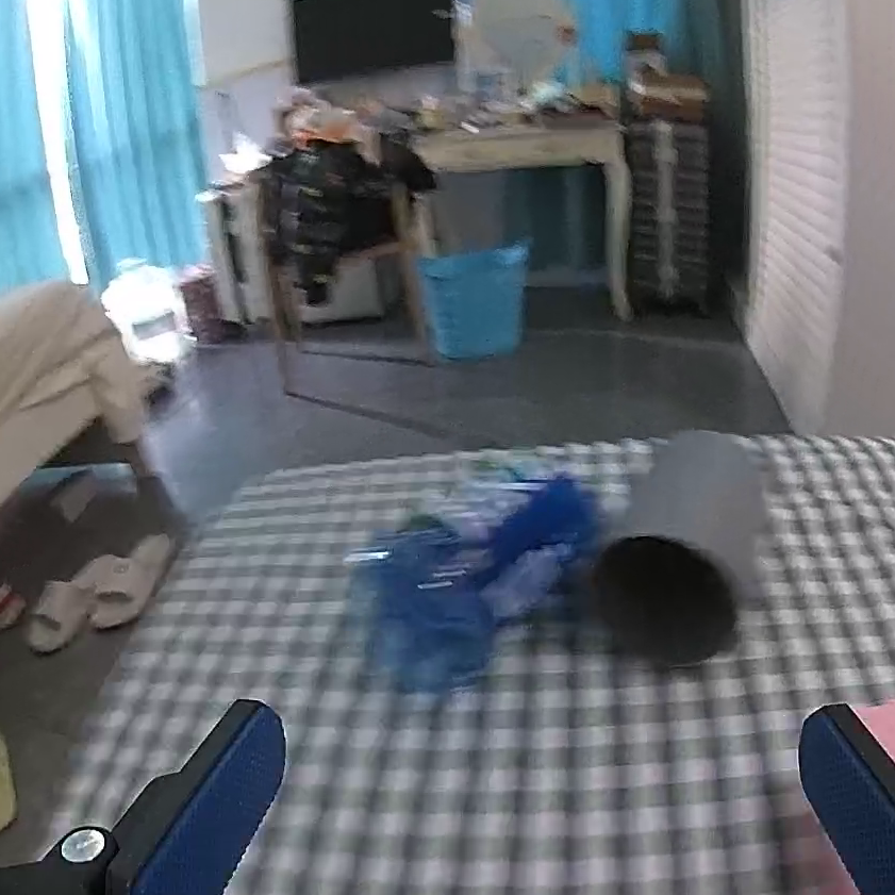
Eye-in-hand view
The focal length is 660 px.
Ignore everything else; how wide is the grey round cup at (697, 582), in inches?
2.4
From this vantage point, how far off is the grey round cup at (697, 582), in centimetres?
29.9
